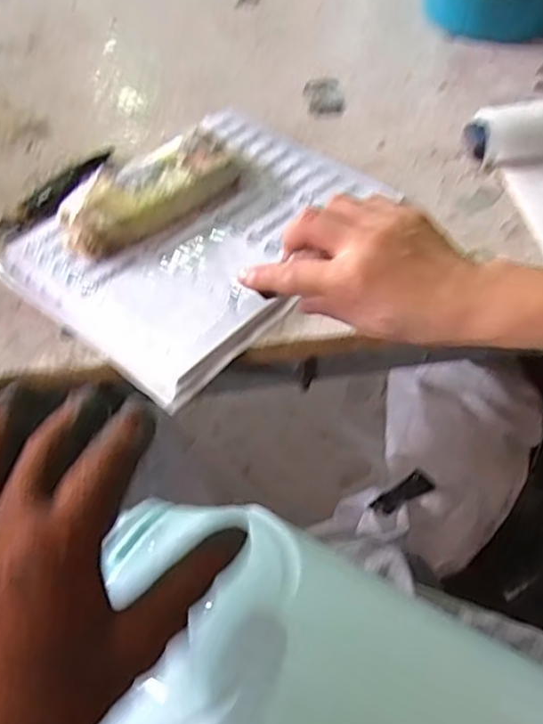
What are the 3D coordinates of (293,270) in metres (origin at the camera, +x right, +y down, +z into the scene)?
(0.013, -0.052, 0.374)

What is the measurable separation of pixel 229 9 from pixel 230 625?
72.8 centimetres

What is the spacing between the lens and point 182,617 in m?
0.216

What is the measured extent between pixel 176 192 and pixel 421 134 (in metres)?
0.238

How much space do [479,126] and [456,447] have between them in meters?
0.274

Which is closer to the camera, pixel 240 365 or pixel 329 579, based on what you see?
pixel 329 579

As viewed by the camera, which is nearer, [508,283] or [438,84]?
[508,283]

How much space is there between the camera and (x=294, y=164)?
0.571 meters

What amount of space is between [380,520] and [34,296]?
0.334 meters

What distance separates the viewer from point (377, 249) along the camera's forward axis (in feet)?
1.174

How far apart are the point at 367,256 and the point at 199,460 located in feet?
1.032

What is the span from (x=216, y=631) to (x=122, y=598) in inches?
1.92

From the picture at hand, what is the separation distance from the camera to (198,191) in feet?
1.736

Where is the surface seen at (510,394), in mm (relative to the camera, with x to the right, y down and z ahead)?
(210, 29, 559)

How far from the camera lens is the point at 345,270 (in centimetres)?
35.8

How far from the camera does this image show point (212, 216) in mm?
531

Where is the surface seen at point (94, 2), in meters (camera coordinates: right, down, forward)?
(-0.207, -0.418, 0.801)

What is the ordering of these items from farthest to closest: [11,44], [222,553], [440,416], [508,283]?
[11,44], [440,416], [508,283], [222,553]

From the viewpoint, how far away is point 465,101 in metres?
0.627

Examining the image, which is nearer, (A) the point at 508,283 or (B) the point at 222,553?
(B) the point at 222,553

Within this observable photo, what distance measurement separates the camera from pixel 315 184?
1.800ft

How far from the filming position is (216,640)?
26.0 cm

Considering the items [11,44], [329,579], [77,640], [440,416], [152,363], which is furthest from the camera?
[11,44]
